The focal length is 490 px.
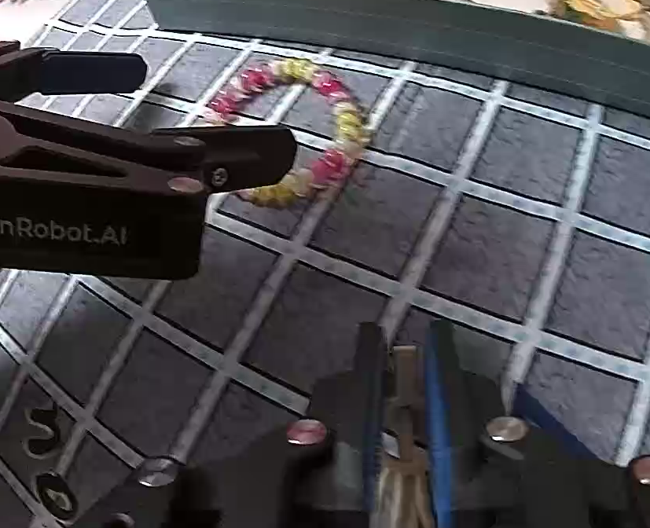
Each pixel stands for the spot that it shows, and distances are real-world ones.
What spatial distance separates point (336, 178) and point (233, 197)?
0.04 meters

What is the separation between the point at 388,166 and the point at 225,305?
73 millimetres

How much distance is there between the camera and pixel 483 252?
0.14 m

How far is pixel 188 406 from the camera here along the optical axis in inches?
5.64

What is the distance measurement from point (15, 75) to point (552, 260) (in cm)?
20.0

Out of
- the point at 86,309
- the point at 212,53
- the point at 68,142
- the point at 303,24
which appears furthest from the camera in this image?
the point at 212,53

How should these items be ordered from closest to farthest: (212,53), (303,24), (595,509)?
(595,509) → (303,24) → (212,53)

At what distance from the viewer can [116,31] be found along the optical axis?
257 mm

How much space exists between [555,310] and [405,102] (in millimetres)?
97

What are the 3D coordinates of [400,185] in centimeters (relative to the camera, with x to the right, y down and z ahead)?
(2.5, -2.7, 16.0)

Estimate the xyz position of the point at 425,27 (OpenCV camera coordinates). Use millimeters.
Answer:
(36, -90, 166)

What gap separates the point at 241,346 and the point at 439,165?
0.09m

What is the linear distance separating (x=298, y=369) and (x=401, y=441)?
3.7cm

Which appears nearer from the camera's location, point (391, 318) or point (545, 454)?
point (545, 454)

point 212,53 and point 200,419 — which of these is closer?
point 200,419

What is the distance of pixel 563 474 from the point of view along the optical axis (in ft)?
0.22

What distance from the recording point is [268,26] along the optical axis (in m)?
0.20

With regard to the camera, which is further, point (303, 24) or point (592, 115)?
point (303, 24)

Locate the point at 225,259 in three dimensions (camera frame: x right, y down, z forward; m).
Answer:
(-0.034, -0.001, 0.163)

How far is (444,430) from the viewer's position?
0.08 meters

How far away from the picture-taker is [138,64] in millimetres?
201

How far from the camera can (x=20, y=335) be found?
0.557 feet

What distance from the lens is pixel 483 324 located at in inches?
5.28
